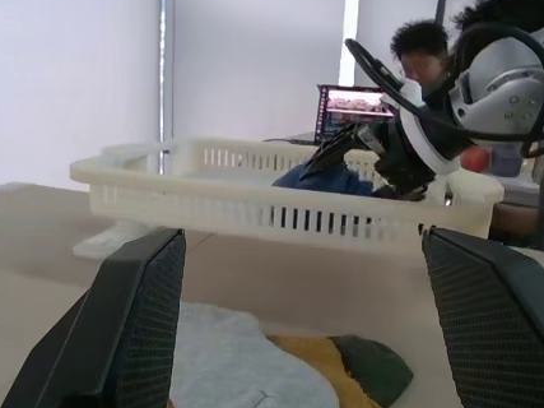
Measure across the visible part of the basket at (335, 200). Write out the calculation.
Physical size ≈ 38.1 cm
Opposite edges: (73, 163), (488, 222)
Size in the image = √((488 − 73)² + (222 − 163)²) = 419 px
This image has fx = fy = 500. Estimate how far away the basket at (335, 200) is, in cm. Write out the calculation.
Depth = focal length × physical size ÷ size in the image = 500 × 38.1 ÷ 419 = 45.5 cm
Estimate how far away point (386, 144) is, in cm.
44.4
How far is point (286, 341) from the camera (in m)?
0.365
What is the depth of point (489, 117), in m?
0.351
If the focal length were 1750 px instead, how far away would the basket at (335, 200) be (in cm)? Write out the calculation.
Depth = focal length × physical size ÷ size in the image = 1750 × 38.1 ÷ 419 = 159.1 cm
